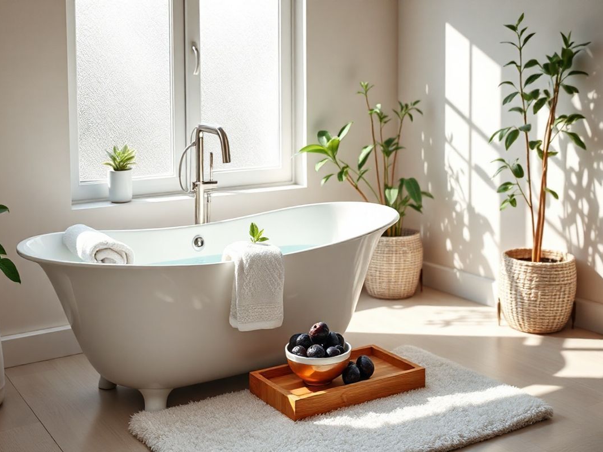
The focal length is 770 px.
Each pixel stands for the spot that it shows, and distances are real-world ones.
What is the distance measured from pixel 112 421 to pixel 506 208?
7.57 ft

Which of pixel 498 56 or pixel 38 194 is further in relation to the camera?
pixel 498 56

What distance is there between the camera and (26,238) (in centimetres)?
326

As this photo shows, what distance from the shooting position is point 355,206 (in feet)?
12.3

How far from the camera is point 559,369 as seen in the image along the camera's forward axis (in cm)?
326

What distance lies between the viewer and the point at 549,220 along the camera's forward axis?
385cm

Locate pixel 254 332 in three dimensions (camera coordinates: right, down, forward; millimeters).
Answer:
(-177, 402, 2890)

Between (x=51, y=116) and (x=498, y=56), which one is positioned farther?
(x=498, y=56)

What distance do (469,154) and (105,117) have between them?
193 cm

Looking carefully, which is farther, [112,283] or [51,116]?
[51,116]

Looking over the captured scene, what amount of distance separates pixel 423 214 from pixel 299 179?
0.80 meters

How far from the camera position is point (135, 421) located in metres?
2.71

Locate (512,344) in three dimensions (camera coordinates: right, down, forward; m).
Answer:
(0.99, 0.55, 3.57)

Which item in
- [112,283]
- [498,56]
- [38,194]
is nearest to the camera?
[112,283]

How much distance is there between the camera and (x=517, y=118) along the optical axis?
388 cm

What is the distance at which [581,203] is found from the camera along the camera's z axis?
367 centimetres

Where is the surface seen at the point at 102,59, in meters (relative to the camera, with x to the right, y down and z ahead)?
(-0.95, -0.79, 3.64)

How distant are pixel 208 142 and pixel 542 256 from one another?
180 centimetres

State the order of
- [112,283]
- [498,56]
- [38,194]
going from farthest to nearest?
[498,56]
[38,194]
[112,283]

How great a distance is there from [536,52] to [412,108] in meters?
0.82

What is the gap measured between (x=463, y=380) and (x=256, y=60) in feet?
6.77

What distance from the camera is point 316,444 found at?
8.27ft

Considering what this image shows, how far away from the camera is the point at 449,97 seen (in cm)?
426
